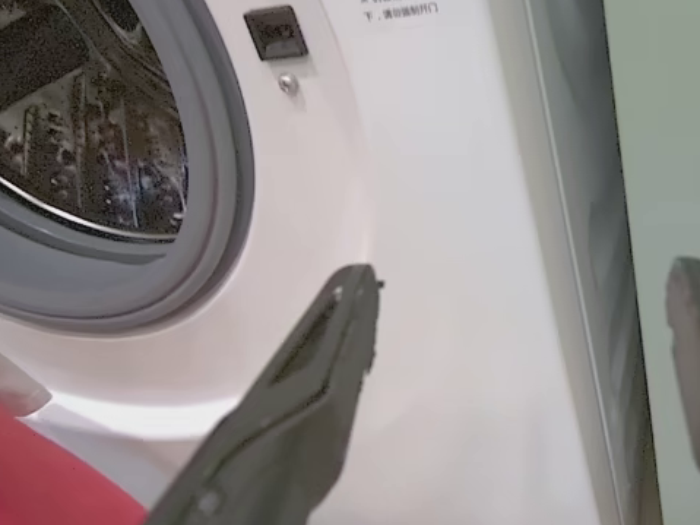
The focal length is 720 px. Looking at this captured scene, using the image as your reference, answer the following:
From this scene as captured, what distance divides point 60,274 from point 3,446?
181mm

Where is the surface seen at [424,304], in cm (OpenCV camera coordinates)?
(3.7, 2.1, 35.2)

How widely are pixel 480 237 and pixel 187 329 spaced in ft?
0.735

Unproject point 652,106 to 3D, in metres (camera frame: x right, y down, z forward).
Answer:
(0.112, -0.057, 0.248)

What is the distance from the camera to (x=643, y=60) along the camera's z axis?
0.238 meters

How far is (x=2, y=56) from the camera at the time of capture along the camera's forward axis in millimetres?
668

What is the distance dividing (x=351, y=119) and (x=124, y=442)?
1.068ft

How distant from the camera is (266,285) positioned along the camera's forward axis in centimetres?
41.6

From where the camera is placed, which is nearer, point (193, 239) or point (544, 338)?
point (544, 338)

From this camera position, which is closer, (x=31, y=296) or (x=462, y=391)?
(x=462, y=391)

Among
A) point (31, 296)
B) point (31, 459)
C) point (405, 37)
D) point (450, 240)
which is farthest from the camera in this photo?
point (31, 296)

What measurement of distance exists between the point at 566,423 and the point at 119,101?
560 millimetres

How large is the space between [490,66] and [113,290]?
1.007 ft

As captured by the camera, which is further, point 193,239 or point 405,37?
point 193,239

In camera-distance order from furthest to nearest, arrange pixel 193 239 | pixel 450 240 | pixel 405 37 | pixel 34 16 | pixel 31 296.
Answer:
1. pixel 34 16
2. pixel 31 296
3. pixel 193 239
4. pixel 450 240
5. pixel 405 37

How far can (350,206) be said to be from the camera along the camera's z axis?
0.347 metres

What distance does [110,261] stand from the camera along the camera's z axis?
0.518m

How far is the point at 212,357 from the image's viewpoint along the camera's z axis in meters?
0.478

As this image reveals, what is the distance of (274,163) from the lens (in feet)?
1.159

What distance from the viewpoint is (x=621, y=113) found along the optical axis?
9.99 inches

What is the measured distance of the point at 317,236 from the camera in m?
0.373

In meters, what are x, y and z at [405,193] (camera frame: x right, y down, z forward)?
(0.024, -0.029, 0.310)

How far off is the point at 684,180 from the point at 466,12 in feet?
0.360
